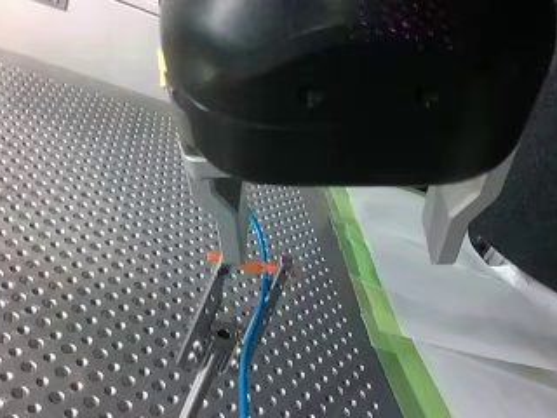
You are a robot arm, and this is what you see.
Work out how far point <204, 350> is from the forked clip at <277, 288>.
roughly 1.8 inches

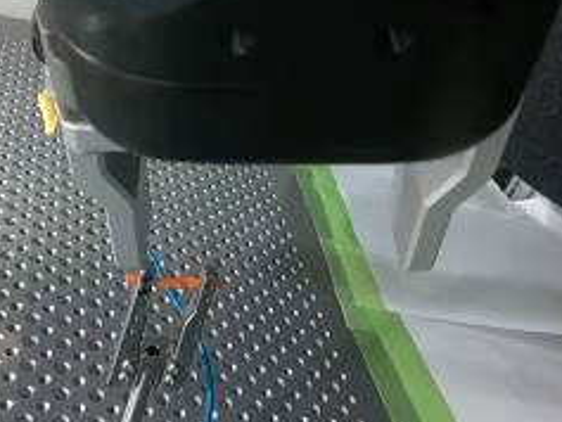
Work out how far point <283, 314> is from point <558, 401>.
roughly 8.6 inches

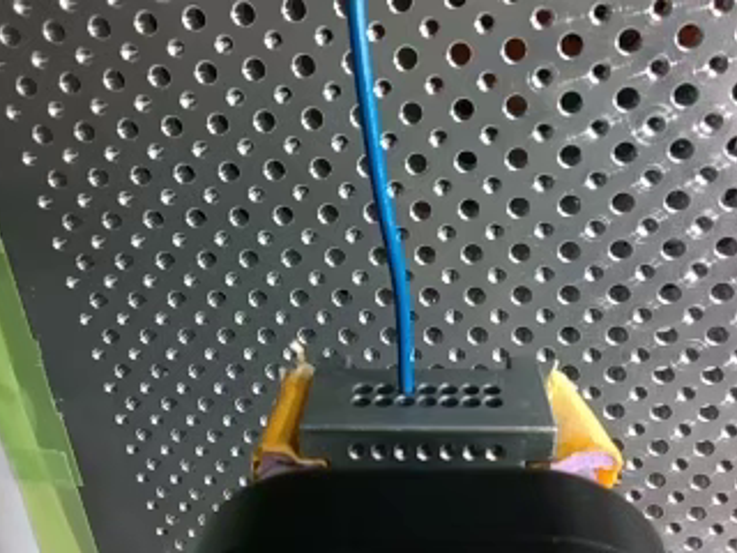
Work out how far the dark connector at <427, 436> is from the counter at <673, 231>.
roughly 8.0 inches

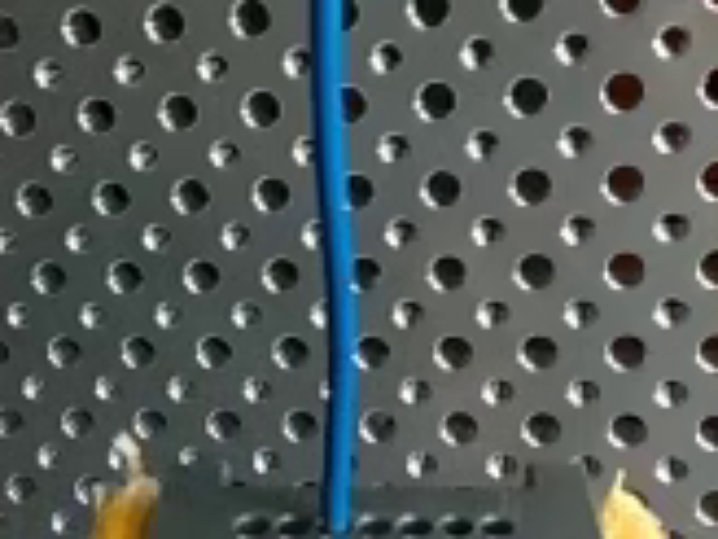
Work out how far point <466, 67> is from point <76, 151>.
roughly 3.7 inches

